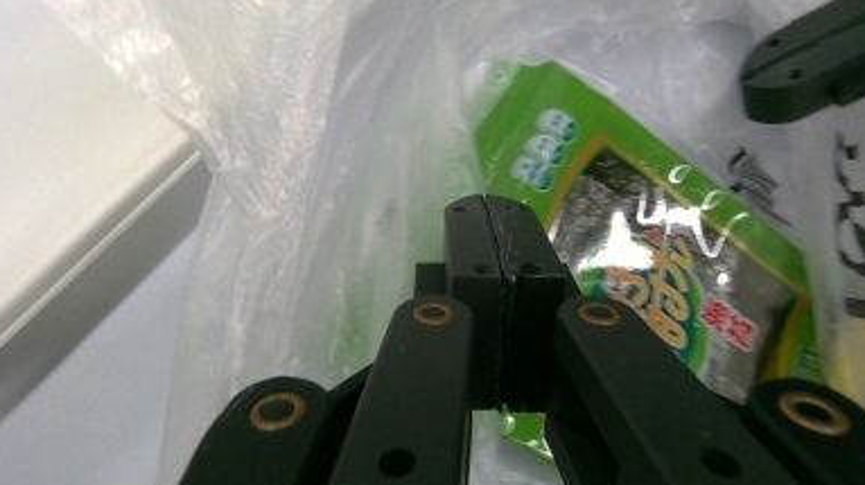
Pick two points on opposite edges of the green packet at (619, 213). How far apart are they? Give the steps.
Physical size ≈ 13.7 cm
Edge pixels: (488, 113), (817, 364)
Apparent size = sqrt((817 - 488)^2 + (364 - 113)^2) = 414 px
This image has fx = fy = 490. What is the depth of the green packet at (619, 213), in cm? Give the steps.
Depth = focal length * physical size / apparent size = 490 * 13.7 / 414 = 16.2 cm
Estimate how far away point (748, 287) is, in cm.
16.1
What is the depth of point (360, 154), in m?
0.145
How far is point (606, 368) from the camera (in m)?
0.060
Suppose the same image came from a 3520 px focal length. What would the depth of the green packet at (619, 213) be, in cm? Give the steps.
Depth = focal length * physical size / apparent size = 3520 * 13.7 / 414 = 116.5 cm
